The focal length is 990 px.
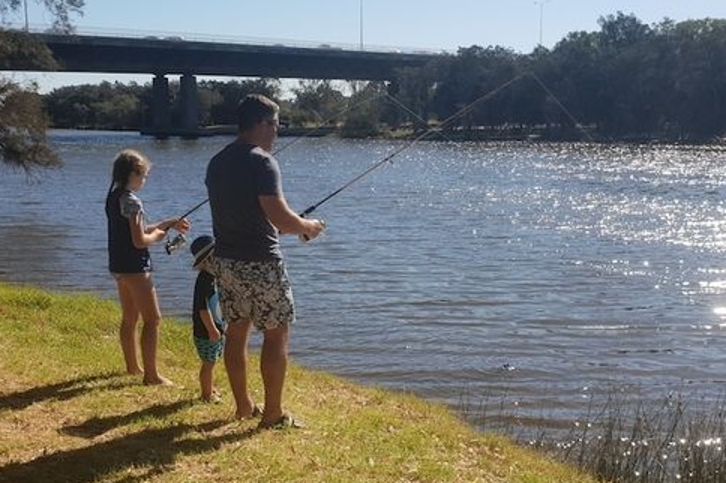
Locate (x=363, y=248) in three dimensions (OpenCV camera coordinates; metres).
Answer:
(0.02, 0.16, 23.72)

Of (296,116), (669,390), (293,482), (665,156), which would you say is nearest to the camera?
(293,482)

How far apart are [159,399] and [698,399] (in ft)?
20.5

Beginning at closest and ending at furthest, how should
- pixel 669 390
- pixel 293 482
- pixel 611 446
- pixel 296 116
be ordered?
pixel 293 482 → pixel 611 446 → pixel 669 390 → pixel 296 116

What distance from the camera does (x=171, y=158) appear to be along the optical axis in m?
65.5

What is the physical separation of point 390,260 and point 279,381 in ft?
50.7

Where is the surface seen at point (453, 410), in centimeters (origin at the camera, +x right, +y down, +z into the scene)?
(92, 171, 998)

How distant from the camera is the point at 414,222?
1166 inches

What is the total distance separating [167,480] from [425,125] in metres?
7.95

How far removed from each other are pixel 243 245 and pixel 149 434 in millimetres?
1393

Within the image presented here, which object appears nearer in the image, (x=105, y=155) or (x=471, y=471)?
(x=471, y=471)

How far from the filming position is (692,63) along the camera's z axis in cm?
7977

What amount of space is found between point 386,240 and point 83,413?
18772mm

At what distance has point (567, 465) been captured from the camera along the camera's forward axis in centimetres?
778

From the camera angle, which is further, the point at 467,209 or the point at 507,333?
the point at 467,209

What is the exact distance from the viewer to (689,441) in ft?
28.2

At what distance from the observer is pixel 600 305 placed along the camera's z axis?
54.0 feet

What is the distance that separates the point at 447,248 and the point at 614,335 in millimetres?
9911

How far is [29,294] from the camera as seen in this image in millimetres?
12236

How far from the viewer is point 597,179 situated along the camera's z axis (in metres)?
45.6

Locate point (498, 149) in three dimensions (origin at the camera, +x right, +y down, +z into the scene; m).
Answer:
(10.53, -7.16, 76.66)

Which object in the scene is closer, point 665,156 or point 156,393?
point 156,393

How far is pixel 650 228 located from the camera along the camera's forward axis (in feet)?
91.2
